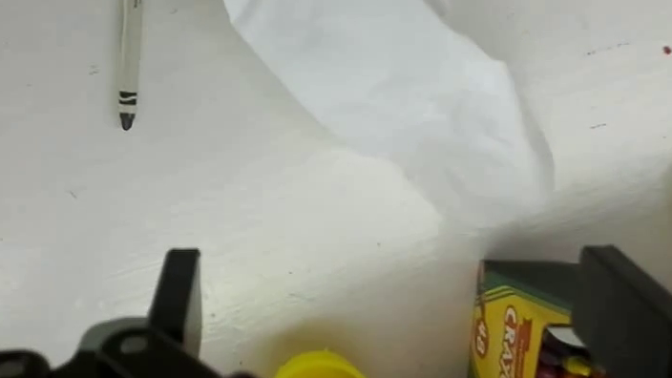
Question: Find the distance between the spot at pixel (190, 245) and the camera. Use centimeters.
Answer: Approximately 37.2 centimeters

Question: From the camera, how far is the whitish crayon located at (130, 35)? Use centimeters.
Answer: Approximately 34.5 centimeters

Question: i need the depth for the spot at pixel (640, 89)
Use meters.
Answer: Approximately 0.383 meters

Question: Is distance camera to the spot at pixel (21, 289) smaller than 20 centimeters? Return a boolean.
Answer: False

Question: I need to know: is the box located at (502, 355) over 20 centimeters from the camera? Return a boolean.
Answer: True

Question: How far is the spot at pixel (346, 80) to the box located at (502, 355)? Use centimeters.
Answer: Approximately 15.4 centimeters

